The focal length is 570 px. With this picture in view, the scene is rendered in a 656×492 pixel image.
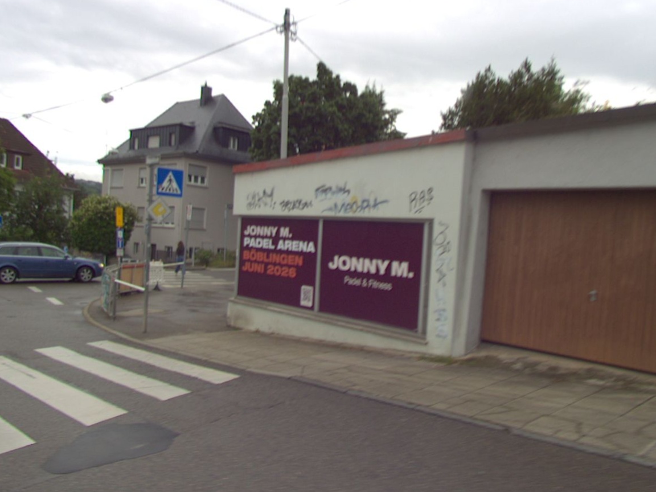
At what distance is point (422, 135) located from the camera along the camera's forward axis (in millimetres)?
8963

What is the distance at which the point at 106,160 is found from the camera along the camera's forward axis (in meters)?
47.8

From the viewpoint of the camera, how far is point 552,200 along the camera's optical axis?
7.97 meters

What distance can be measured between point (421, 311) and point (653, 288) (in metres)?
3.28

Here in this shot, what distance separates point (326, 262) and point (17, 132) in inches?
1988

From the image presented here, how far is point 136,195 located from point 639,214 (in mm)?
43080

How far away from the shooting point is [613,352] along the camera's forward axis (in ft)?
23.9

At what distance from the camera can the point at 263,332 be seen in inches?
437

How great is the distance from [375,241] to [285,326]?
9.24ft

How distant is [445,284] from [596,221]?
7.37ft

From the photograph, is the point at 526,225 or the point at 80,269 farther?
the point at 80,269

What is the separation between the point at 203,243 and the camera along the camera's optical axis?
137 ft

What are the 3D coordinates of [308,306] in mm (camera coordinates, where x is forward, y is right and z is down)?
(11050, -372, 1135)

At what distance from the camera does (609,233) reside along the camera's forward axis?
7.41m

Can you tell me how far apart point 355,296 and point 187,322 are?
4.47m

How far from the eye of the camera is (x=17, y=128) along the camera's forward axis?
170 ft

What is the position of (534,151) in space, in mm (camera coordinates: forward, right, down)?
(7926, 2855, -1275)

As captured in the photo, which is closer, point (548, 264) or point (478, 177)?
point (548, 264)

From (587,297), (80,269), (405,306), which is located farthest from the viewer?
(80,269)

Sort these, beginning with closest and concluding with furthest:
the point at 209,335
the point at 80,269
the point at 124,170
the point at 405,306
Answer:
the point at 405,306 → the point at 209,335 → the point at 80,269 → the point at 124,170

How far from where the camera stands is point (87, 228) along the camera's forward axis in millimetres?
37476

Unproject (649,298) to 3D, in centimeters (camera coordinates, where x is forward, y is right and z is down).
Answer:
(705, 395, 63)

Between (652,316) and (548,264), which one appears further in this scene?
(548,264)
